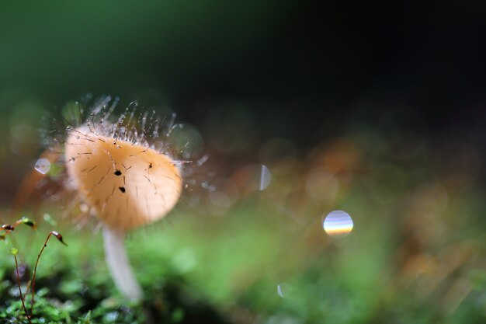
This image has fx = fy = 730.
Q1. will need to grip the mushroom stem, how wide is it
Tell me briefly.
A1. 0.4cm or so.

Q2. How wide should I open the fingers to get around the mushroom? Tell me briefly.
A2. About 1.6cm across.

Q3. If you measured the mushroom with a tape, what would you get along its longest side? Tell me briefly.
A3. I'd say 3.0cm.

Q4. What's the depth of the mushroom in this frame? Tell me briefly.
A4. 11.8cm.

